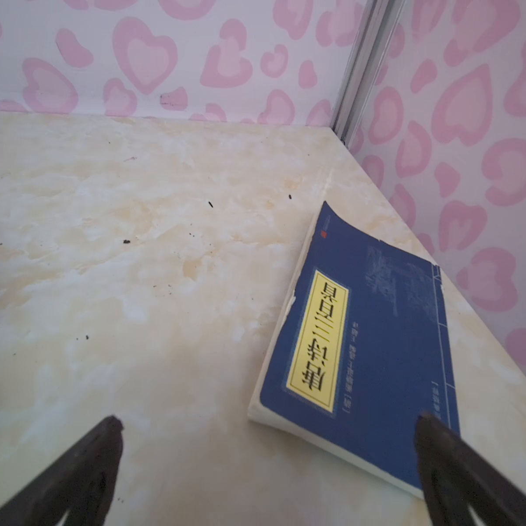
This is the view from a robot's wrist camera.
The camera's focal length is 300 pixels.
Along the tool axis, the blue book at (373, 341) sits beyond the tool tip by 98 millimetres.
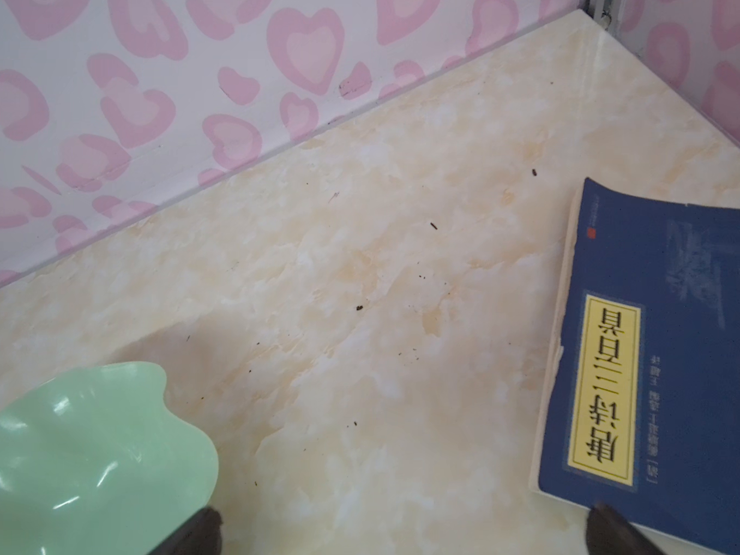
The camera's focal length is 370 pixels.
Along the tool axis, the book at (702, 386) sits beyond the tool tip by 90 millimetres.
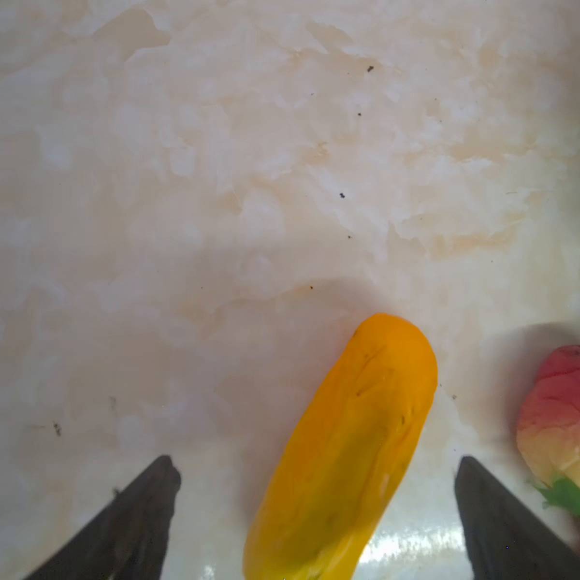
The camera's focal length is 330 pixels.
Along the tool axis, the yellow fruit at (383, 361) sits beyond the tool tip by 42 millimetres.
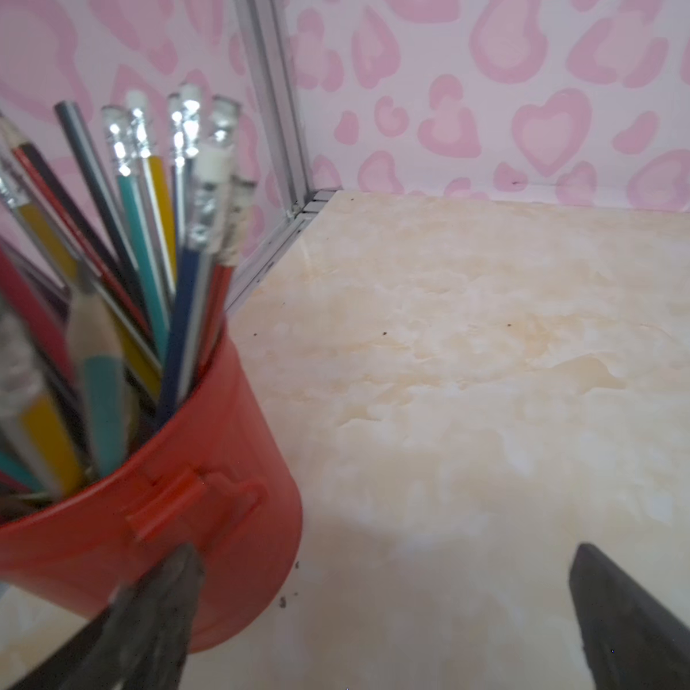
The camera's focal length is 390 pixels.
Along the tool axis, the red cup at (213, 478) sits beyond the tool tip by 23 millimetres.
